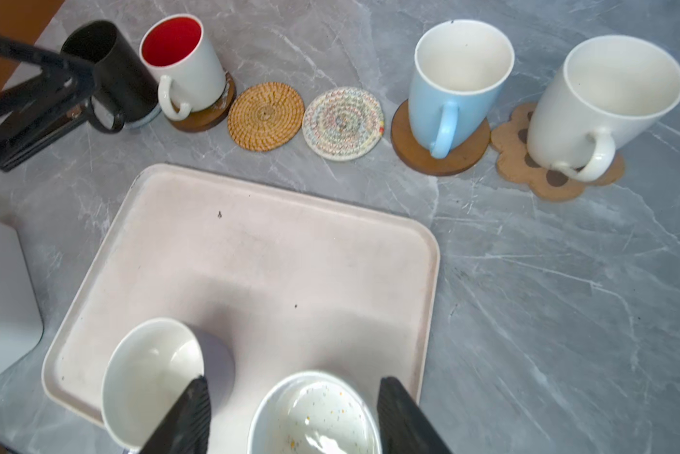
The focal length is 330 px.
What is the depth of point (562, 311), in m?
0.302
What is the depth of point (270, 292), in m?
0.352
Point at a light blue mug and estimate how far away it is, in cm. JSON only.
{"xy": [463, 55], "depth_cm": 32.5}
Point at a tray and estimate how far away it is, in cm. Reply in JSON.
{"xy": [302, 276], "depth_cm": 35.2}
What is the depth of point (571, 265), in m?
0.315
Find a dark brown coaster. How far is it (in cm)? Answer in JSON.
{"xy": [199, 122], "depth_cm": 45.1}
